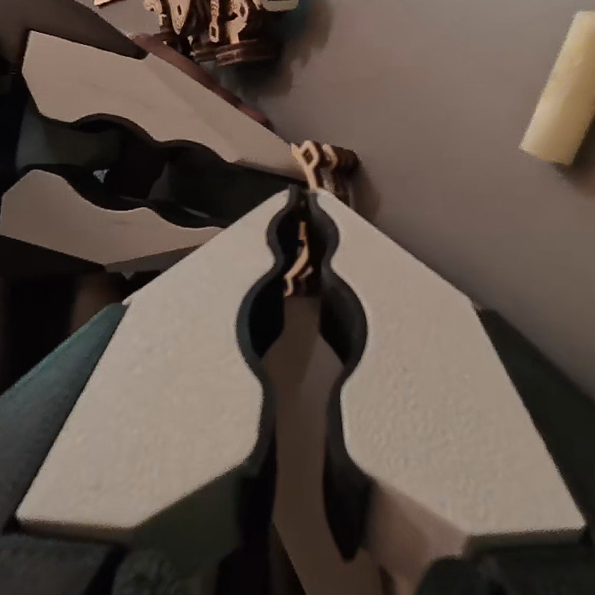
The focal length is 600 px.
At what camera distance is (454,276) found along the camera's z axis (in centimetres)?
13.4

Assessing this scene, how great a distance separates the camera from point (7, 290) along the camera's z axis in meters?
0.346

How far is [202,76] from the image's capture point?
0.694 ft

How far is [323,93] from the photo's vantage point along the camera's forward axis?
18.0 cm

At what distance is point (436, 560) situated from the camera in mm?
63

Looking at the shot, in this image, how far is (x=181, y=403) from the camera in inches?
3.14

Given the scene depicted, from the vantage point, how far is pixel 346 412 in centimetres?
7.9

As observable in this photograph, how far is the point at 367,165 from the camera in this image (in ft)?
0.530

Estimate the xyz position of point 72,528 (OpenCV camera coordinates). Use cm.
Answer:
(-2.4, 2.4, 6.7)

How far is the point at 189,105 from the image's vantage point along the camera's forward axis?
172 mm
